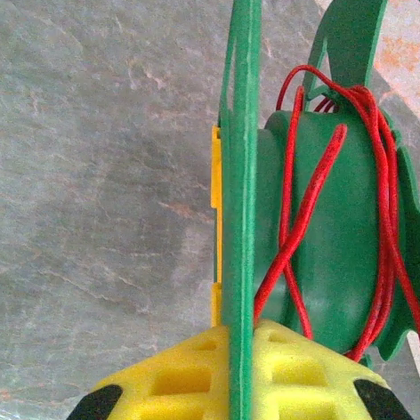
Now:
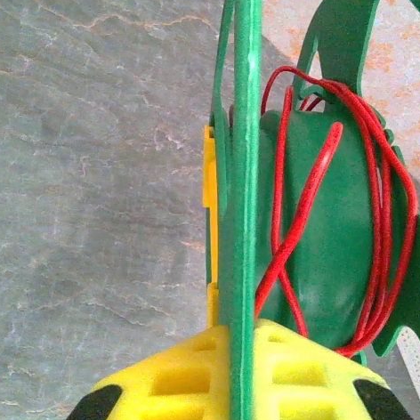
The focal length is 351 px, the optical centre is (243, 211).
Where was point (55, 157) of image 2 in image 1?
out of view
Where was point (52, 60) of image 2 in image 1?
out of view
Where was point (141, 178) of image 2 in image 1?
[111, 122]
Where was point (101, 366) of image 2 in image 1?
[57, 345]
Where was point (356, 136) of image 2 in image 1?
moved
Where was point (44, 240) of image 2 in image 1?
out of view
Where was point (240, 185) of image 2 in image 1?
moved
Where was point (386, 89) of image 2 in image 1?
out of view
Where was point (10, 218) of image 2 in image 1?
out of view
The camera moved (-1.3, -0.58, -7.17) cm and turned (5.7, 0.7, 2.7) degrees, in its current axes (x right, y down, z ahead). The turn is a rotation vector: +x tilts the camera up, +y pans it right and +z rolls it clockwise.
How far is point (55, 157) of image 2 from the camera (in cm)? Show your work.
In image 1: out of view, so can't triangulate
Estimated depth ≈ 35.4 cm
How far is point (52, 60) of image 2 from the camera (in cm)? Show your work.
In image 1: out of view, so can't triangulate
Estimated depth ≈ 36.3 cm
